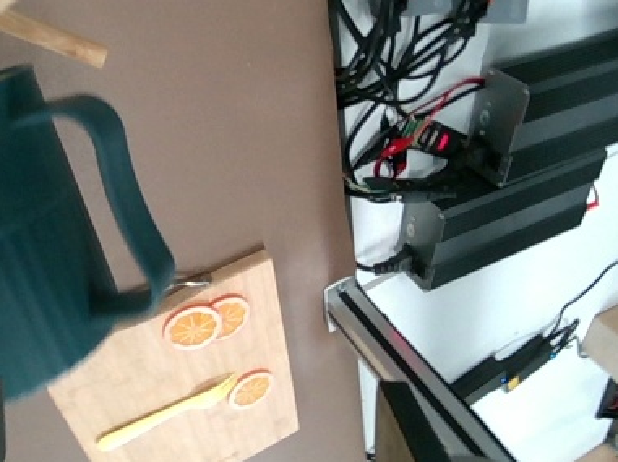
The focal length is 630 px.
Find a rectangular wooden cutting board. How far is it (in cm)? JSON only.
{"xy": [135, 373], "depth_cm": 60.9}
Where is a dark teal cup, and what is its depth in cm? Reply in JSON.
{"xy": [5, 294], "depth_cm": 19.3}
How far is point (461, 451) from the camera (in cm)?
54.2
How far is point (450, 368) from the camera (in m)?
0.967
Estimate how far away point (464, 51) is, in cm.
60.2
